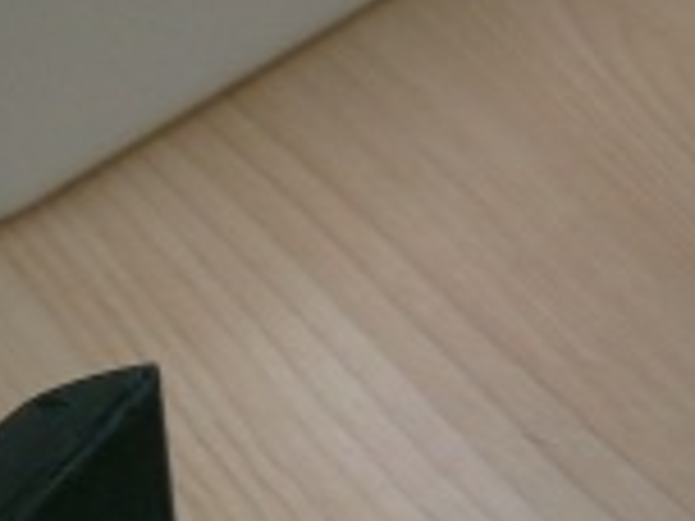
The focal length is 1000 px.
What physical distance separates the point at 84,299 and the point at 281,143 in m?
0.067

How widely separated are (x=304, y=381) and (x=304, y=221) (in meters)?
0.048

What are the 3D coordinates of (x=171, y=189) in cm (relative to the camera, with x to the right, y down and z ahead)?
(-4.5, -1.8, 27.7)

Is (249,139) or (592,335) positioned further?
(249,139)

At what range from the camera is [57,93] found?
258 mm

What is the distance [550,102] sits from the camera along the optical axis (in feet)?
0.902

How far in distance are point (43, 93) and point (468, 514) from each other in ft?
0.471

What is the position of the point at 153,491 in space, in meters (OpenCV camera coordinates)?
(-0.018, 0.021, 0.094)

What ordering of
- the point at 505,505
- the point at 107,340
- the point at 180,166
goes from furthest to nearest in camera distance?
the point at 180,166, the point at 107,340, the point at 505,505

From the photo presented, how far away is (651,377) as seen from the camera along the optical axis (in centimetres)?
21.7

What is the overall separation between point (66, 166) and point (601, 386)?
0.488ft

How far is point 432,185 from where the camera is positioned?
0.263m

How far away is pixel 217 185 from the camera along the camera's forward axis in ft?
0.903

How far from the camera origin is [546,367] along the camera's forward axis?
22.3cm

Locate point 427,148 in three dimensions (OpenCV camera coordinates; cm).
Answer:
(2.2, -3.0, 27.1)

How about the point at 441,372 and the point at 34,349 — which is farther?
the point at 34,349

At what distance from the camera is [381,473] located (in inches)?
8.43

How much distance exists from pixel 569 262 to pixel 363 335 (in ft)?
0.175

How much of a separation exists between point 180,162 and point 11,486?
0.211m

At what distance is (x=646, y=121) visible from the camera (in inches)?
10.46

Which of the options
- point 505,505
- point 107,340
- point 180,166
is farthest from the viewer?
point 180,166

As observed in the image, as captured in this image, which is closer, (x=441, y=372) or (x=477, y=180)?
(x=441, y=372)

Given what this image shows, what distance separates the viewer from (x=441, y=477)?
211mm
